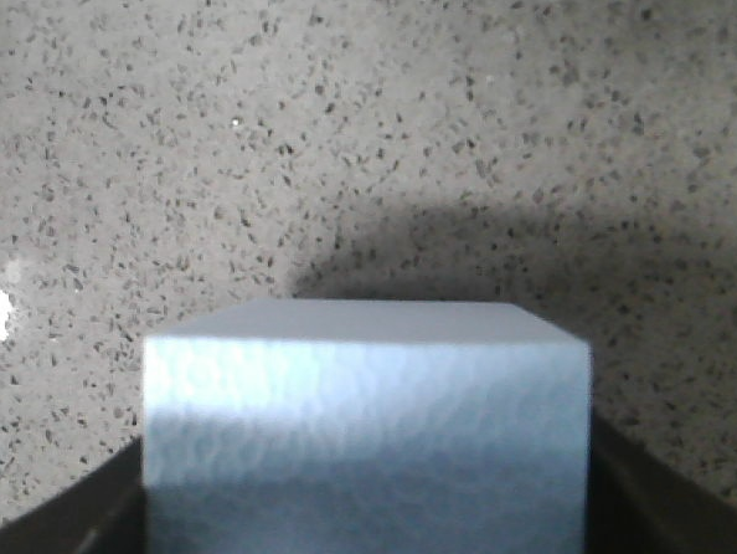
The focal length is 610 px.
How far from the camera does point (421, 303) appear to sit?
0.453 ft

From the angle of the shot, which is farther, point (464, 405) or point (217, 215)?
point (217, 215)

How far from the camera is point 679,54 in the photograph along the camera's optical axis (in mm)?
131

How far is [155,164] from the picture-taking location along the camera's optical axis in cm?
16.0

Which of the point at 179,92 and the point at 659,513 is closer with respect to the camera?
the point at 659,513

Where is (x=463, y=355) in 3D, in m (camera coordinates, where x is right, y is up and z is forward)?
(0.012, -0.010, 0.078)

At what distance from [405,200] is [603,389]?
63 millimetres

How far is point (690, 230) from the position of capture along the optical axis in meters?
0.133

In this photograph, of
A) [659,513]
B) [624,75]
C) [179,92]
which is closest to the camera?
[659,513]

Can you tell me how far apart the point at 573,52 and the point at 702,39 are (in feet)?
0.086

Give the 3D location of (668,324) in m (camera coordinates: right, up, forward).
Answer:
(0.066, -0.011, 0.136)

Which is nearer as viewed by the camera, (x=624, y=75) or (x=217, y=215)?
(x=624, y=75)

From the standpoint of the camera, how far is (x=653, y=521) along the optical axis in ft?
0.235

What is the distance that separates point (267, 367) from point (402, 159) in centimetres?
8.1

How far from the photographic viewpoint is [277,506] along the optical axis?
0.078m

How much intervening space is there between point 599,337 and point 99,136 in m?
0.136

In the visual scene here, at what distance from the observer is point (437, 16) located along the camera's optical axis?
0.142 metres

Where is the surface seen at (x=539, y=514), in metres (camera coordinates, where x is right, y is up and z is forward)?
(0.022, -0.030, 0.079)

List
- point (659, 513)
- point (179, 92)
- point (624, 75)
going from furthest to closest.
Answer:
point (179, 92)
point (624, 75)
point (659, 513)

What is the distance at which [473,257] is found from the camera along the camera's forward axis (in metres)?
0.144

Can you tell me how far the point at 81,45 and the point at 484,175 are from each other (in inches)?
4.38

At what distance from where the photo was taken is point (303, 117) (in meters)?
0.150

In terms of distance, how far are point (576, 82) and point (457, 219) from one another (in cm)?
4.0
